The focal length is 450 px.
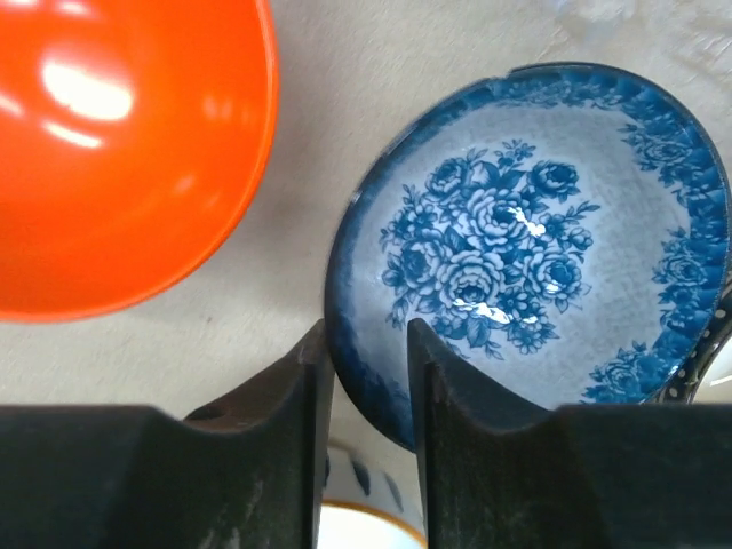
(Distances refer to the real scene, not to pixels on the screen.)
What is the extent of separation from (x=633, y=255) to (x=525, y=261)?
0.037 m

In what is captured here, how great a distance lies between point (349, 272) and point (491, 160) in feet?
0.181

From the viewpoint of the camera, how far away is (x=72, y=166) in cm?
13.3

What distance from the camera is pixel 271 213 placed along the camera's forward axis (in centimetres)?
15.8

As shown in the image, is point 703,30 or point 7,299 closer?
point 7,299

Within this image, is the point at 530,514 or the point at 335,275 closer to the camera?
the point at 530,514

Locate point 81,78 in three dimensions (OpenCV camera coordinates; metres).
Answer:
(-0.088, -0.061, 0.134)

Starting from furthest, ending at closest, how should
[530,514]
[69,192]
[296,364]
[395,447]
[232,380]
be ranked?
[395,447] > [232,380] > [69,192] > [296,364] > [530,514]

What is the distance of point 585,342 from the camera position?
15.5 cm

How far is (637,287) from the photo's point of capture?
0.504ft

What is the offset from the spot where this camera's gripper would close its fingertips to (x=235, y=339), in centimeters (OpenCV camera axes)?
(-5.2, 0.7, 2.3)

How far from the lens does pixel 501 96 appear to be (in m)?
0.127

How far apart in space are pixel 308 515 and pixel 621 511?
7.0cm

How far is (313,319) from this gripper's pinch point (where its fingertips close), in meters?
0.033

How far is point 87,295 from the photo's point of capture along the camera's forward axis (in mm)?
106

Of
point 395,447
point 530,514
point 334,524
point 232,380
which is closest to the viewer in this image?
point 530,514

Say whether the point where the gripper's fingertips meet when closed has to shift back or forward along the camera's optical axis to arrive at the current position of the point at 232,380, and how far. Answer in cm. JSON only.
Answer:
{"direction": "forward", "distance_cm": 2.9}

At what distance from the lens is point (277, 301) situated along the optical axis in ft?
0.558

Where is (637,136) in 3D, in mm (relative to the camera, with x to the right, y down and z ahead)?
(80, -44, 135)

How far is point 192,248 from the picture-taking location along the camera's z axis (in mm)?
104

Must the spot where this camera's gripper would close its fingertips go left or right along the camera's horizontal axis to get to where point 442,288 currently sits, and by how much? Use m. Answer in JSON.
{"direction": "right", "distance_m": 0.024}

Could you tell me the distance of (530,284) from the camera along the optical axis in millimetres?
154

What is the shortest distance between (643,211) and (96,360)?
0.202 metres

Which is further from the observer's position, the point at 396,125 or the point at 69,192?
the point at 396,125

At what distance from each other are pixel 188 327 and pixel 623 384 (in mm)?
157

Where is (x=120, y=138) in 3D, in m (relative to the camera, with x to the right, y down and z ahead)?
(-0.078, -0.043, 0.137)

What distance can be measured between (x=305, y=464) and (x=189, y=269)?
5.1cm
